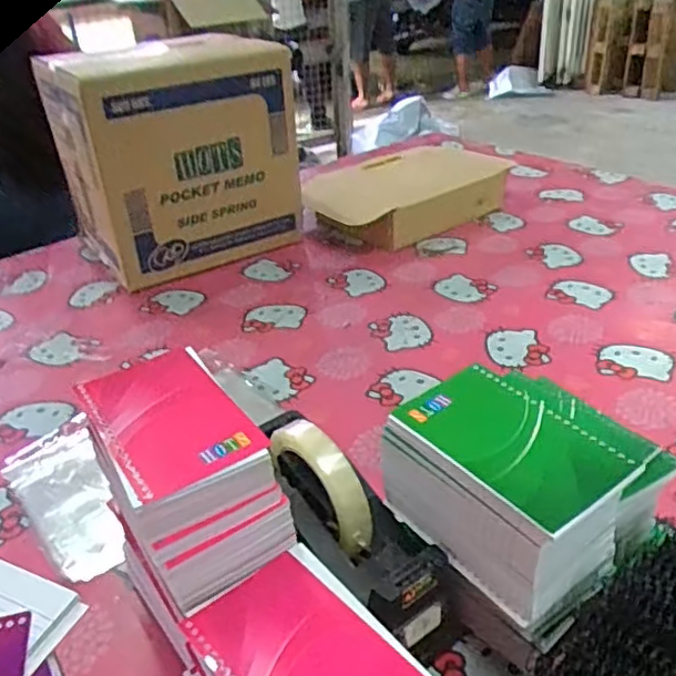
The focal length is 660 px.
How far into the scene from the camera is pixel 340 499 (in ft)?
1.491

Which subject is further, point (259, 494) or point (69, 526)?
point (69, 526)

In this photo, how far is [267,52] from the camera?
94.2cm

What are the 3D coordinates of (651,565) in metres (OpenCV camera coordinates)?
(0.221, 0.161, 0.469)

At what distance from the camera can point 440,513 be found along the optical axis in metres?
0.425

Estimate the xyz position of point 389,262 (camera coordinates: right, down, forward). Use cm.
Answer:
(7.9, -11.6, 101.0)

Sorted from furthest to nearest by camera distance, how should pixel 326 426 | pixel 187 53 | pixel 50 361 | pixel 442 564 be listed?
1. pixel 187 53
2. pixel 50 361
3. pixel 326 426
4. pixel 442 564

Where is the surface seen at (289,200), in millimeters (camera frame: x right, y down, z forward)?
(-76, -217, 1043)

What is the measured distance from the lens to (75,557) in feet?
1.877

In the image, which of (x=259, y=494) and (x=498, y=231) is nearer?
(x=259, y=494)

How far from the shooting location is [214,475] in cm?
38.0

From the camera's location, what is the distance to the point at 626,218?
3.610 ft

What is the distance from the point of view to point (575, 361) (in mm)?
760

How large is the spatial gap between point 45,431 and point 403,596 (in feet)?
1.575

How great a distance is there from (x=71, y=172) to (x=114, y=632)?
74.1 cm

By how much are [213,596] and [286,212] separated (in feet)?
2.446

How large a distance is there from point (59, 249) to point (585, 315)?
2.794ft

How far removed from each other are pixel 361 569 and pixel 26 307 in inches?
28.78

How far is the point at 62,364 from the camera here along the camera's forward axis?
80.9 centimetres

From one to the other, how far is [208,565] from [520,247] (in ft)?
2.573

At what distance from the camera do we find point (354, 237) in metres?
1.078

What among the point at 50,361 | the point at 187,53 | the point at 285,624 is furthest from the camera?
the point at 187,53

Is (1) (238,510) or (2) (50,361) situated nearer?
(1) (238,510)
